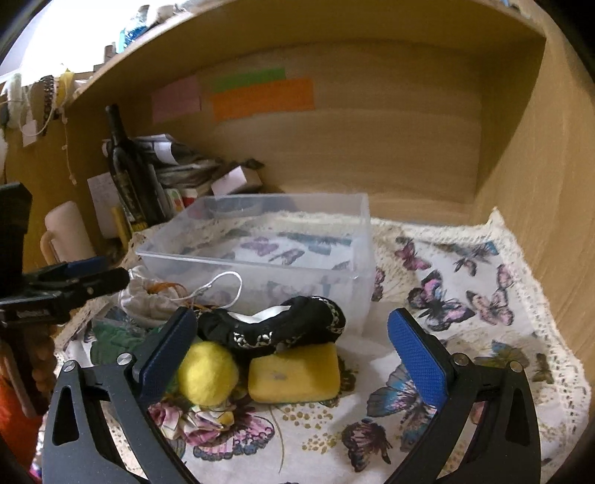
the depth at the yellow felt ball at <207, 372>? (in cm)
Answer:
Approx. 12.0cm
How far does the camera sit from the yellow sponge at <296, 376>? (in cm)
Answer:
Approx. 13.5cm
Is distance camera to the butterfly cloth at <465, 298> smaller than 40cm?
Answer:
Yes
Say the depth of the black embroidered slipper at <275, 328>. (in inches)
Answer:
Approx. 4.8in
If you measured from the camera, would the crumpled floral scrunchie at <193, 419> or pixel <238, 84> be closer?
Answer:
The crumpled floral scrunchie at <193, 419>
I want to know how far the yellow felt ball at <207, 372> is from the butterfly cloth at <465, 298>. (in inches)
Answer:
Approx. 9.7in
